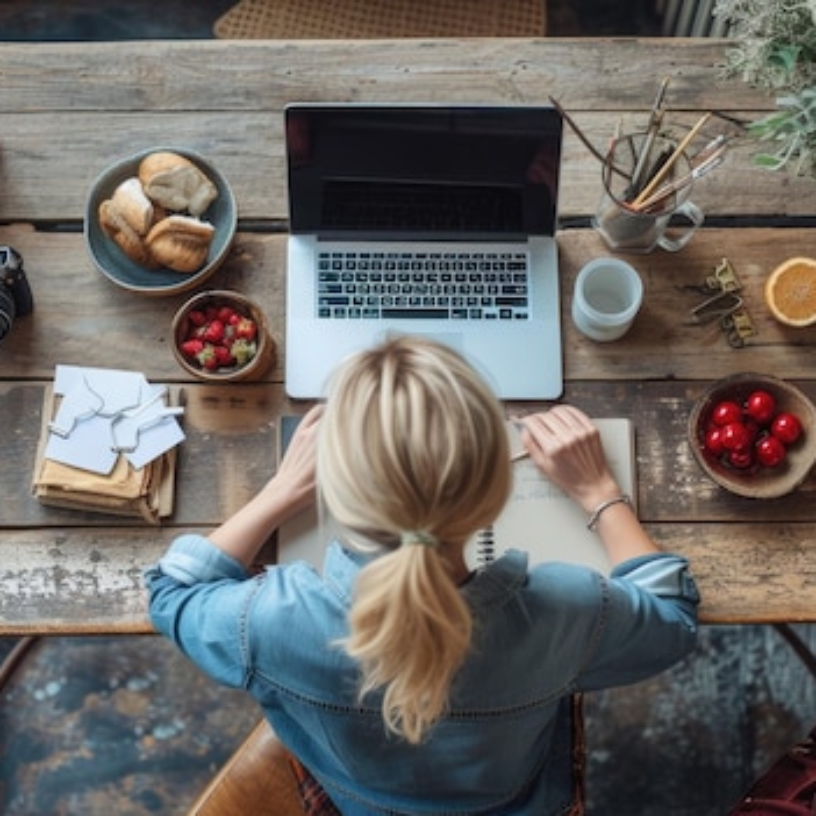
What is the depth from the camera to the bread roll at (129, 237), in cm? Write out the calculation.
Edges: (99, 205), (154, 266)
True size parallel to the image plane: about 11.4 cm
Apparent size = sqrt((154 - 99)^2 + (266 - 205)^2) = 82 px
Focal length: about 1280 px
Depth = focal length * true size / apparent size = 1280 * 11.4 / 82 = 178.0 cm
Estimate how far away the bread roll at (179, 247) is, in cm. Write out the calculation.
Edges: (144, 240), (212, 240)
True size parallel to the image plane: about 9.3 cm
Apparent size = 212 - 144 = 68 px
Depth = focal length * true size / apparent size = 1280 * 9.3 / 68 = 175.1 cm
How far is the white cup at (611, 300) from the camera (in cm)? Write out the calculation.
Edges: (607, 256), (607, 342)
True size parallel to the image plane: about 12.0 cm
Apparent size = 342 - 256 = 86 px
Depth = focal length * true size / apparent size = 1280 * 12.0 / 86 = 178.6 cm
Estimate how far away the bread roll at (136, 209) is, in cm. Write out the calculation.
Edges: (118, 185), (152, 223)
True size parallel to the image plane: about 7.1 cm
Apparent size = sqrt((152 - 118)^2 + (223 - 185)^2) = 51 px
Depth = focal length * true size / apparent size = 1280 * 7.1 / 51 = 178.2 cm
